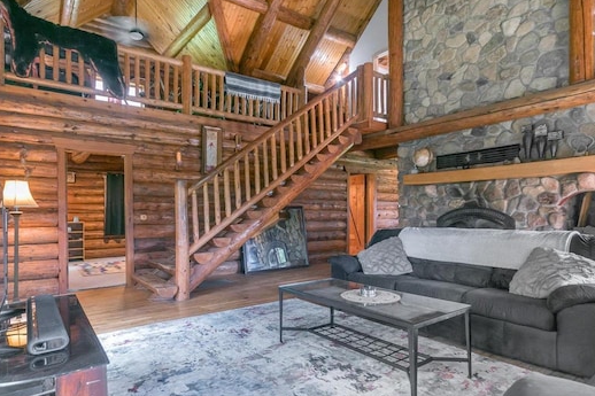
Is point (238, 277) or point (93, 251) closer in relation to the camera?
point (238, 277)

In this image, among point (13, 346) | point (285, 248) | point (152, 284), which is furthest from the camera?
point (285, 248)

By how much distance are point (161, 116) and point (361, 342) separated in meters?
4.27

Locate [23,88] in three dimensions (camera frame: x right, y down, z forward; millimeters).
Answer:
(-3454, -1375, 4265)

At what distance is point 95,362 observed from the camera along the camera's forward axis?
125 cm

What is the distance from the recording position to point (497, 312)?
9.56ft

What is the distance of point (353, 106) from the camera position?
6.31 meters

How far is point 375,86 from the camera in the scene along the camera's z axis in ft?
21.0

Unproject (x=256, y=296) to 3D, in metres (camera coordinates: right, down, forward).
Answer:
(-0.53, 1.26, 4.58)

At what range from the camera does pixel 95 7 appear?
23.2ft

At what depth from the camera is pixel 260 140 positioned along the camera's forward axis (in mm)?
4994

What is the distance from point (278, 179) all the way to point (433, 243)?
2.25 m

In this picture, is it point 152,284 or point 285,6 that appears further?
point 285,6

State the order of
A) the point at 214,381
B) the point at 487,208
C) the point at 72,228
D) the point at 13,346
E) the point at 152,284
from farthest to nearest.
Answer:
the point at 72,228 > the point at 487,208 > the point at 152,284 > the point at 214,381 > the point at 13,346

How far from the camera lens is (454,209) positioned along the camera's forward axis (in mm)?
5627

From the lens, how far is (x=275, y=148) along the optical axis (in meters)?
5.16

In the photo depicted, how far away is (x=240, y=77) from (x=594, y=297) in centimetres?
543

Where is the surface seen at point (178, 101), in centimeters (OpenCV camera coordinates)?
(-193, -156, 565)

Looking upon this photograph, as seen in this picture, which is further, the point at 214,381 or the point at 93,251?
the point at 93,251

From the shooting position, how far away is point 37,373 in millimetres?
1156

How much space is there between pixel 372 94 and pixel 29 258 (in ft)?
18.7

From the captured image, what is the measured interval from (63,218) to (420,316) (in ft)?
15.0

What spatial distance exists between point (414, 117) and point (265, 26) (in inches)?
134
